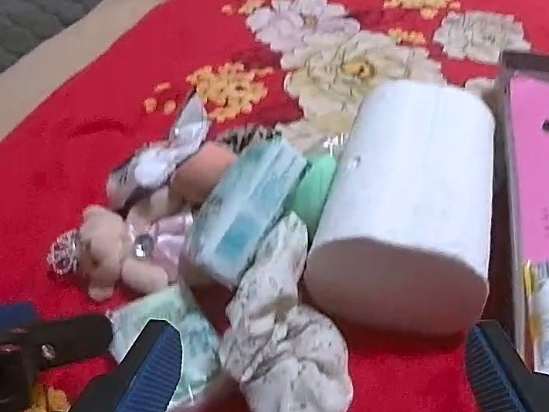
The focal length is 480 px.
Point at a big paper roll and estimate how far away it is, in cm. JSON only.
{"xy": [401, 242], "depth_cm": 20.1}
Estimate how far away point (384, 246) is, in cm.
20.4
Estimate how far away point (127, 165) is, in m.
0.294
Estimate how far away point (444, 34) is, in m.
0.490
